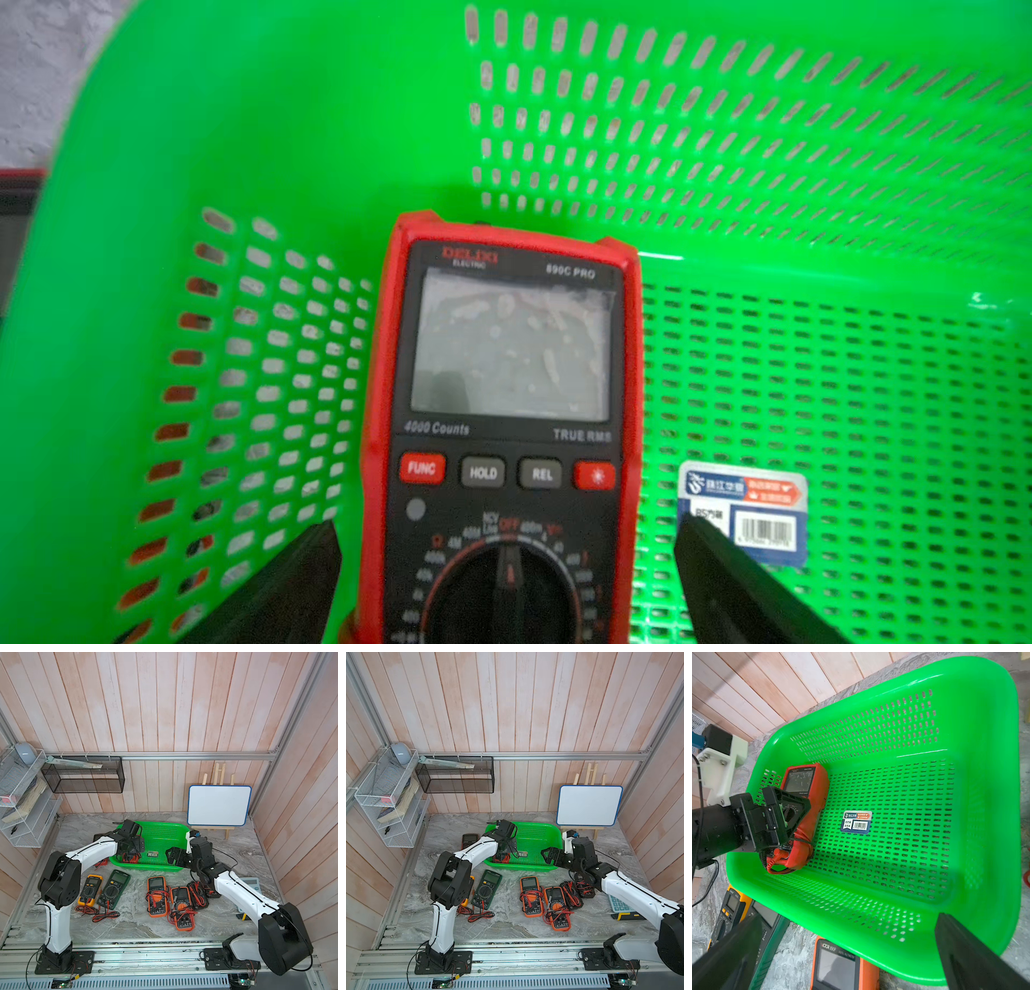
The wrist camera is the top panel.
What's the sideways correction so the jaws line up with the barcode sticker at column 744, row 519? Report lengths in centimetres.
10 centimetres right

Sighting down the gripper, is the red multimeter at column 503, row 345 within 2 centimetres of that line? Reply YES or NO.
NO

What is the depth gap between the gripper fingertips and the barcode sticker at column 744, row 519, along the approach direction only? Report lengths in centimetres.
4 centimetres

